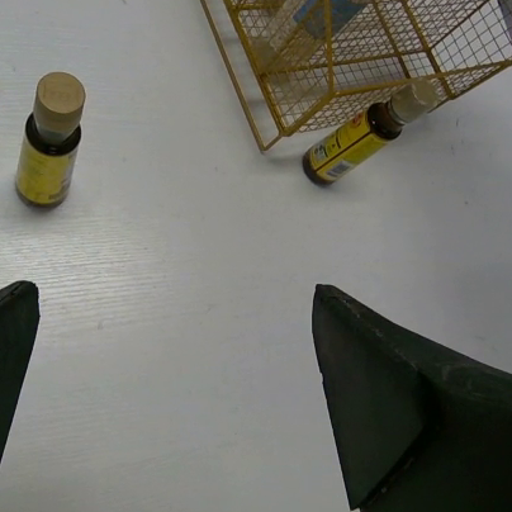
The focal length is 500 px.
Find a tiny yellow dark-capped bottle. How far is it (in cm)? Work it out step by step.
Pixel: (52, 137)
Opposite edges: (25, 134), (77, 144)
Apparent span = √((77 - 25)² + (144 - 134)²) = 53 px
Real span ≈ 3.3 cm
Depth = focal length · real span / apparent span = 500 · 3.3 / 53 = 31.1 cm
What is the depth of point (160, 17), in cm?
51.4
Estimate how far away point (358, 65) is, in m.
0.596
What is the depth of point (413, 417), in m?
0.080
